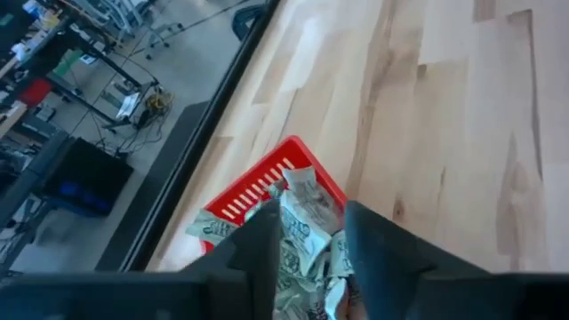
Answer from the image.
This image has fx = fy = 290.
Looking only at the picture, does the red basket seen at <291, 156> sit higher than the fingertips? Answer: yes
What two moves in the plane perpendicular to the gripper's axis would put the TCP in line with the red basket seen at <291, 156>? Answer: 0.7 cm to the left, then 2.2 cm down
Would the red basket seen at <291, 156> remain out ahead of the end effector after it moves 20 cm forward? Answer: no
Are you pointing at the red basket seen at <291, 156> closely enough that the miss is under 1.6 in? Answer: yes
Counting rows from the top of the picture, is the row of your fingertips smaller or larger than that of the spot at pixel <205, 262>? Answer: smaller
